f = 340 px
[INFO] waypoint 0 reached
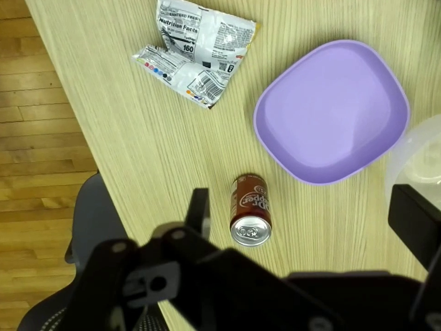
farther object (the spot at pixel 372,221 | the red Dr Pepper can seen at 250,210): The spot at pixel 372,221
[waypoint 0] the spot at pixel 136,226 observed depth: 23.0 in
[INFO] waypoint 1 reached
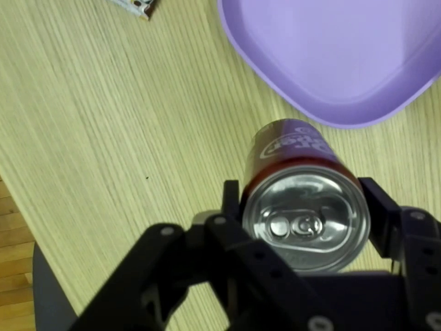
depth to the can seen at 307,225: 5.6 in
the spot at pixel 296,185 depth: 5.5 in
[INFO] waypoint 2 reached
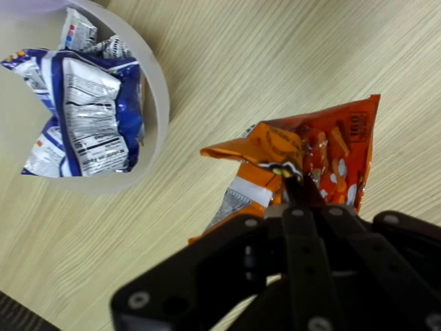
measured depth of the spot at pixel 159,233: 20.0 in
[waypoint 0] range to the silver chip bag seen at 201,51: 15.9 in
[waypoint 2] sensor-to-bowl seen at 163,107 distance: 12.3 in
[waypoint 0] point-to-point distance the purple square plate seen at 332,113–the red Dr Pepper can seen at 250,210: 6.9 in
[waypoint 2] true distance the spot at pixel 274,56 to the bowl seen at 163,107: 4.9 in
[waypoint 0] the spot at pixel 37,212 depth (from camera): 60.3 in
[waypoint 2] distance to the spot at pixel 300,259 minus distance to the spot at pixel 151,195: -15.2 in
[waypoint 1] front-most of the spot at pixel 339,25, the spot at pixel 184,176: The spot at pixel 339,25
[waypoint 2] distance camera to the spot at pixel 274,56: 13.2 in
